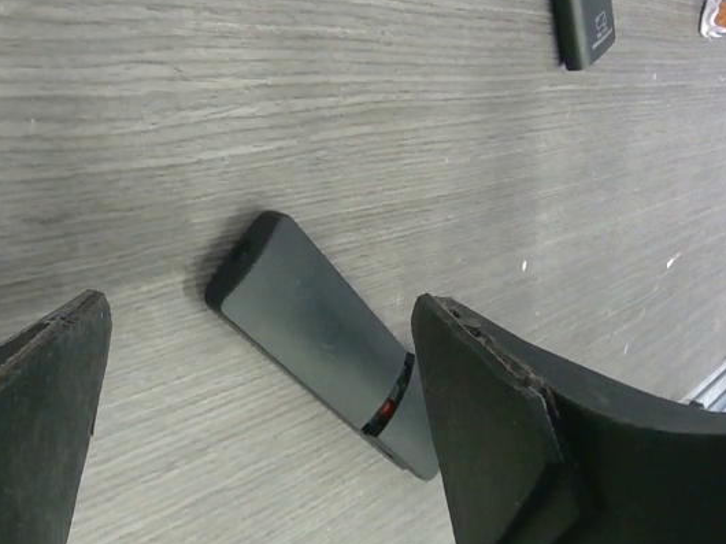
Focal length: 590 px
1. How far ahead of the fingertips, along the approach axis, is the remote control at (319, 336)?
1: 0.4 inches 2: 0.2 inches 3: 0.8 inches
3
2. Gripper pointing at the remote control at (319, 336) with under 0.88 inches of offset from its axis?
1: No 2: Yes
1
